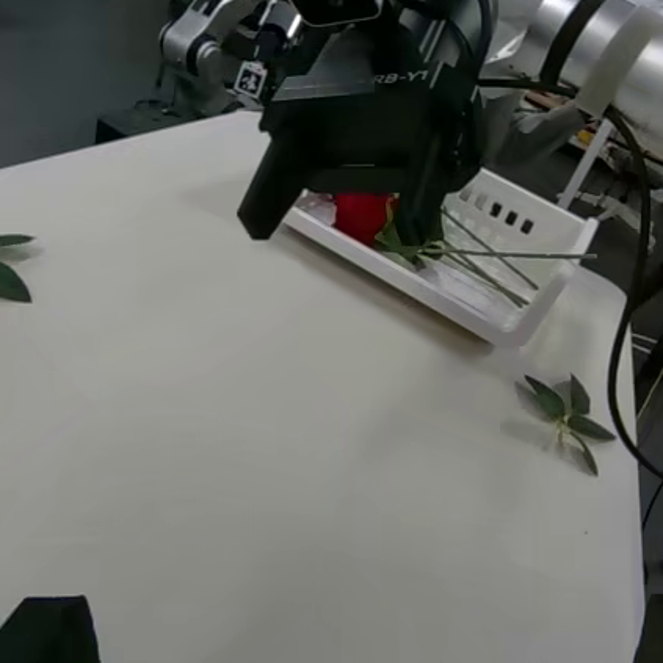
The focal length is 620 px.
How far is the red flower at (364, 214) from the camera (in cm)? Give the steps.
Actual size ~ 6.6 cm
Endpoints: (334, 201), (384, 223)
Size in pixels = sqrt((384 - 334)**2 + (223 - 201)**2) = 55 px
Depth = focal length * actual size / size in pixels = 620 * 6.6 / 55 = 74.4 cm
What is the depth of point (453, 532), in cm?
45.7
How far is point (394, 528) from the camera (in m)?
0.440
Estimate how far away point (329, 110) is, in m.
0.314
